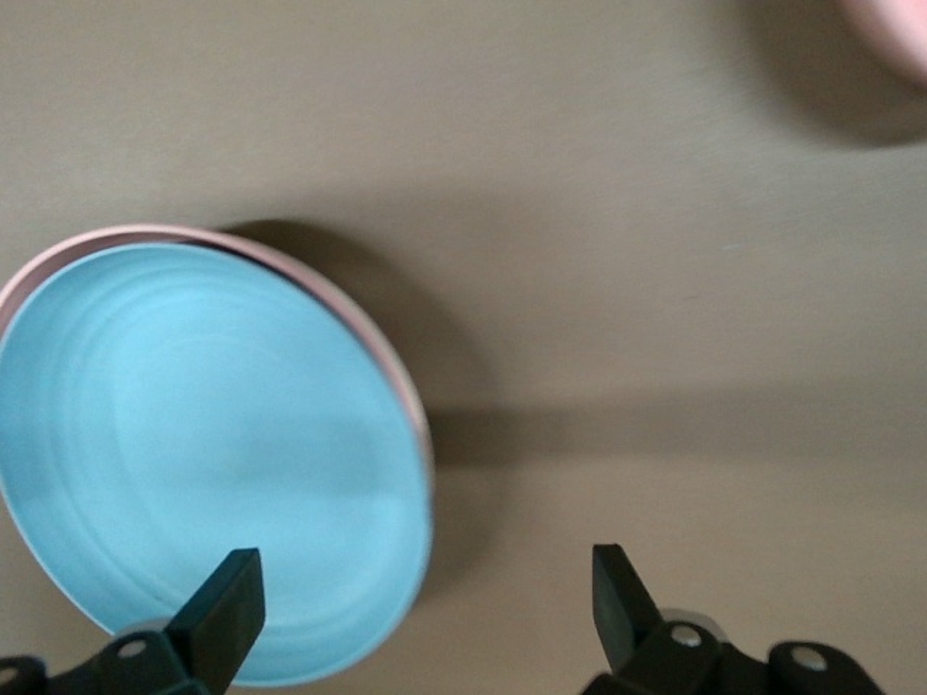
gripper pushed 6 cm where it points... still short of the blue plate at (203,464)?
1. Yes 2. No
1.
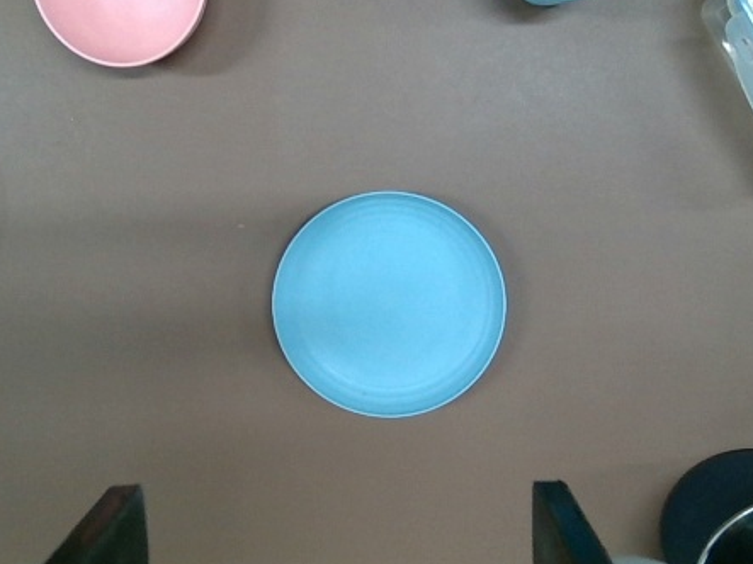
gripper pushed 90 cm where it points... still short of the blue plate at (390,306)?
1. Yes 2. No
2.
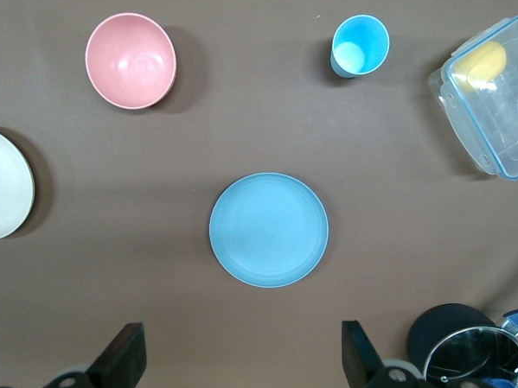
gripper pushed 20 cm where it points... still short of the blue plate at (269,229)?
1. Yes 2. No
1.
